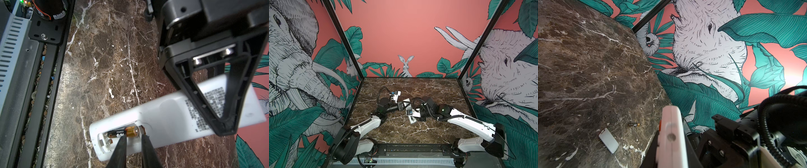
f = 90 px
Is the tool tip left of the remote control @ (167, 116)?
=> yes
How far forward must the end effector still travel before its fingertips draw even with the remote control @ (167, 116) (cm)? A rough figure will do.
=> 2 centimeters
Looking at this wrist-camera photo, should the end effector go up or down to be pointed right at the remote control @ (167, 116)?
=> up
